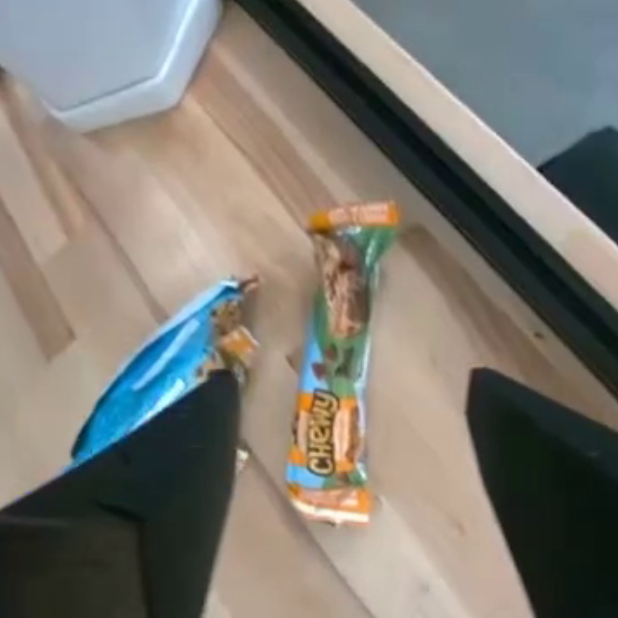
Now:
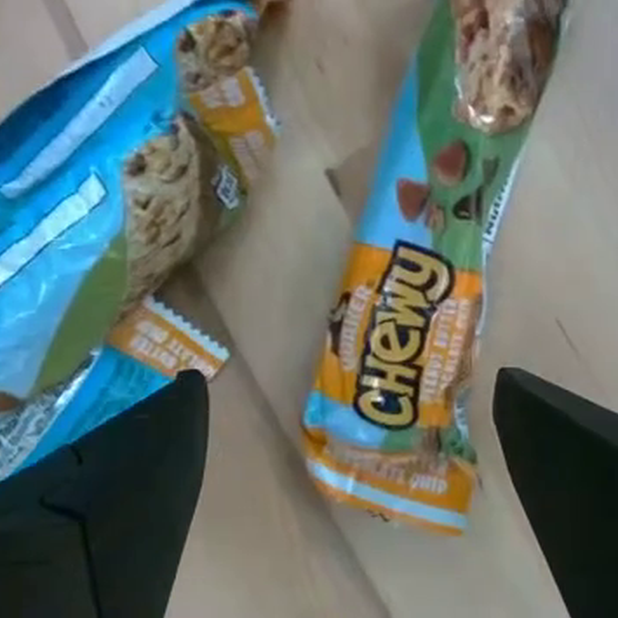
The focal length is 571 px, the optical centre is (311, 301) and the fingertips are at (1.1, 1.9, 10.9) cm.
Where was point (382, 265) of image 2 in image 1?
[310, 400]
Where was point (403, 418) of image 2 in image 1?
[329, 469]
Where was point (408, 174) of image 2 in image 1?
[315, 360]
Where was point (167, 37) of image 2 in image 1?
[205, 312]
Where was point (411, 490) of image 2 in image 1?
[341, 506]
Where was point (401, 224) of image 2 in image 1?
[315, 381]
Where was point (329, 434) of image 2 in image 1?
[299, 484]
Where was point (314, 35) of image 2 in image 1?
[271, 293]
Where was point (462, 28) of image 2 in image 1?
[328, 296]
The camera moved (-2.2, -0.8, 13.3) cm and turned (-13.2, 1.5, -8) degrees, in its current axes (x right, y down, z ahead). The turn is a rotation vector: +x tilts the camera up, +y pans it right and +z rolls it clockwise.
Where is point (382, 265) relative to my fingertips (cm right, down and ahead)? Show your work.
In image 1: (310, 400)
Lens distortion: small
With the camera's turn undone = (310, 400) rotated by (13.2, -1.5, 8) degrees = (291, 266)
Parallax in x = 291 - 382 = -91 px
Pixels from centre = 291 - 311 = -20 px
Depth = (focal length * move right - pixels from centre * move ahead) / parallax = (571 * (-2.2) - (-20) * 13.3) / (-91) = (-1256.2 - (-266)) / (-91) = -990.2 / (-91) = 10.9 cm
Right of the camera = (x - centre x) * depth / focal length = (382 - 311) * 10.9 / 571 = 1.4 cm
Down from the camera = (y - centre y) * depth / focal length = (265 - 301) * 10.9 / 571 = -0.7 cm
From the fingertips = (right, down, depth) - fingertips = (1.4, -0.7, 10.9) - (1.1, 1.9, 10.9) = (0.3, -2.6, 0.0) cm
If I closed now, would that point be between the fingertips? no
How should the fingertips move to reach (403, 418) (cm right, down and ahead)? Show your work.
In image 1: (329, 469)
Lens distortion: small
With the camera's turn undone = (329, 469) rotated by (13.2, -1.5, 8) degrees = (300, 333)
Parallax in x = 300 - 403 = -103 px
Pixels from centre = 300 - 311 = -11 px
Depth = (focal length * move right - pixels from centre * move ahead) / parallax = (571 * (-2.2) - (-11) * 13.3) / (-103) = (-1256.2 - (-146.3)) / (-103) = -1109.9 / (-103) = 10.8 cm
Right of the camera = (x - centre x) * depth / focal length = (403 - 311) * 10.8 / 571 = 1.7 cm
Down from the camera = (y - centre y) * depth / focal length = (418 - 301) * 10.8 / 571 = 2.2 cm
From the fingertips = (right, down, depth) - fingertips = (1.7, 2.2, 10.8) - (1.1, 1.9, 10.9) = (0.6, 0.3, -0.1) cm
If I closed now, would that point be between the fingertips? yes
